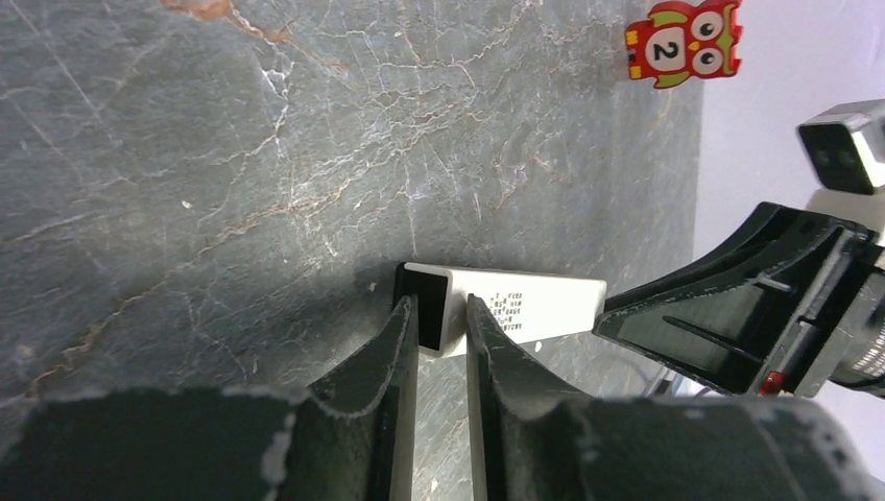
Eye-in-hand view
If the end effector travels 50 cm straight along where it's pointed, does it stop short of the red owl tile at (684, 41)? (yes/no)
no
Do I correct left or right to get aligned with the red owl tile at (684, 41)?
The red owl tile at (684, 41)? right.
